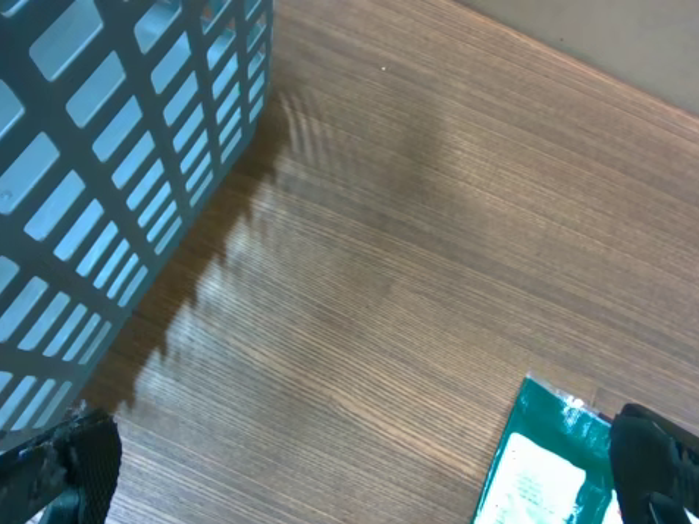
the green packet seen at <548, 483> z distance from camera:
301 mm
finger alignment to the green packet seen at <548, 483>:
right by 114 mm, then down by 185 mm
